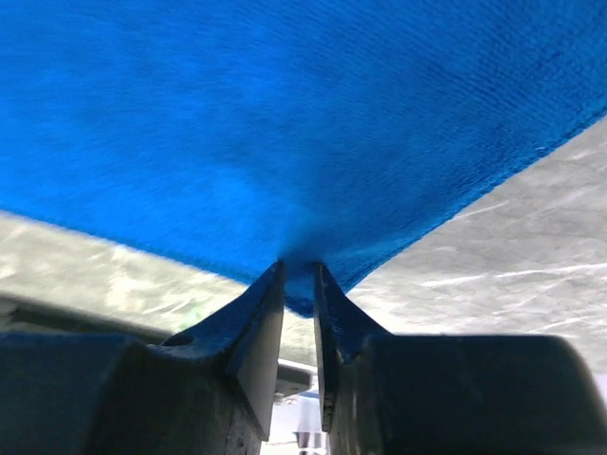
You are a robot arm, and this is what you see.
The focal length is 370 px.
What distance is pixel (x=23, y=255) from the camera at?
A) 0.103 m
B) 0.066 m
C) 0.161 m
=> C
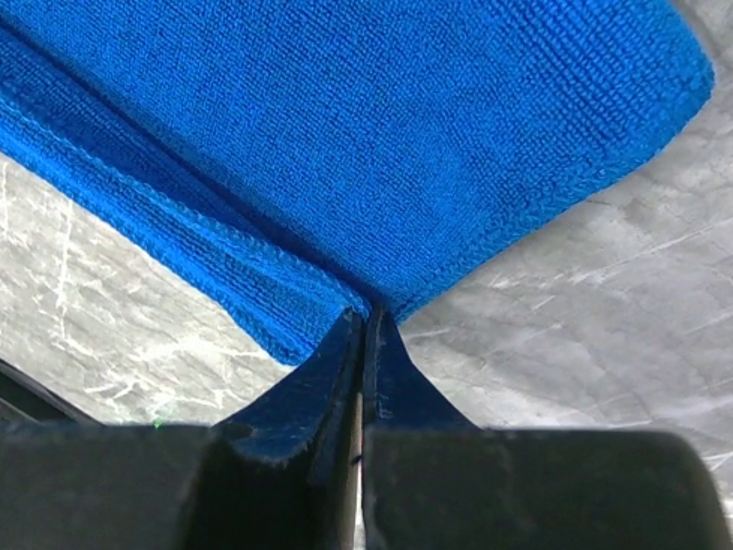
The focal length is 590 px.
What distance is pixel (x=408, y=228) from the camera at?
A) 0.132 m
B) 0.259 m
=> A
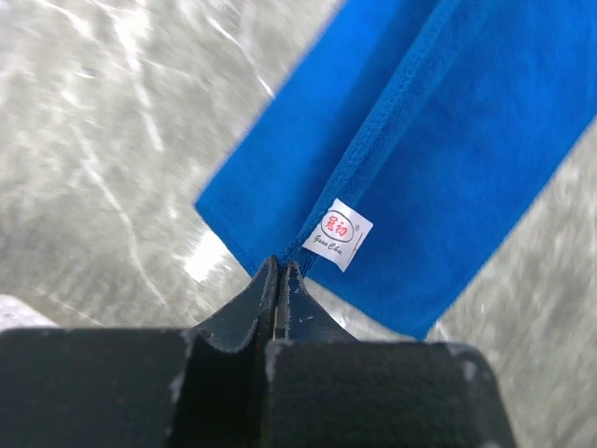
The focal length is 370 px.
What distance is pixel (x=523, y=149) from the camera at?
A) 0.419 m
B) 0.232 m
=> B
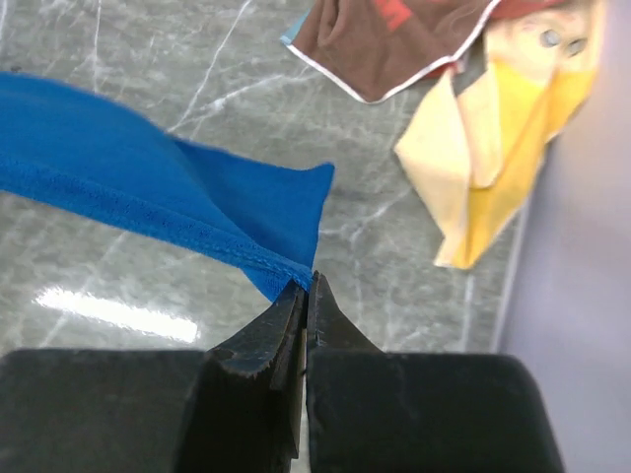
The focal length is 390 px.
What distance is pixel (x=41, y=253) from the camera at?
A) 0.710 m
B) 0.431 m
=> B
